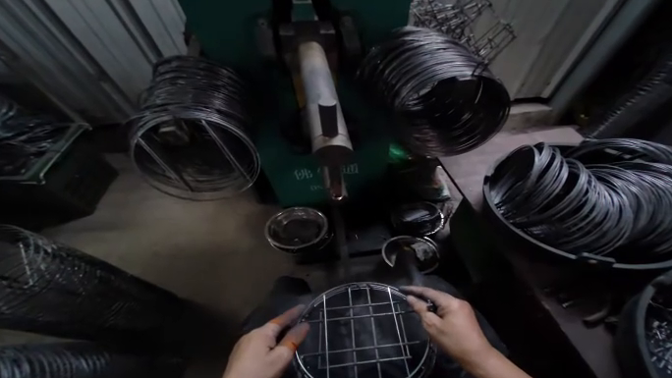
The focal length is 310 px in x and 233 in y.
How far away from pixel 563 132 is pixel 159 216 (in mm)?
1432

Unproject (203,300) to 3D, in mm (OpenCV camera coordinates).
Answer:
(-419, 481, 1038)

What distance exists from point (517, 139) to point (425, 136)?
431mm

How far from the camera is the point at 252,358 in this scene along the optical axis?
1.013 ft

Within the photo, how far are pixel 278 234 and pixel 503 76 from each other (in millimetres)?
1368

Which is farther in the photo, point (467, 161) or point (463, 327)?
point (467, 161)

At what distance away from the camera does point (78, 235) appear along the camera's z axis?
1.239 metres

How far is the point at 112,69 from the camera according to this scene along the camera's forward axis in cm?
114.8

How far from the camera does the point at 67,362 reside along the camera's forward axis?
1.874 ft

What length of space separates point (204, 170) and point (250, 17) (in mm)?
325

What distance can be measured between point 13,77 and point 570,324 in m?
1.785

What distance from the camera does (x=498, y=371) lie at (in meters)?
0.276

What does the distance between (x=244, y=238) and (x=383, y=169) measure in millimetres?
633

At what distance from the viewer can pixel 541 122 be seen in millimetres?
1564

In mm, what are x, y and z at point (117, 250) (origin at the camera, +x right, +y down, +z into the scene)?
(-759, 291, 1188)

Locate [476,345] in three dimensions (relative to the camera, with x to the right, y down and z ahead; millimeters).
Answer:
(145, 215, 296)

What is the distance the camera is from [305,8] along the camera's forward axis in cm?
45.3

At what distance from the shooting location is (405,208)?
3.496 feet

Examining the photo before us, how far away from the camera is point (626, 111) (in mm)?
1330
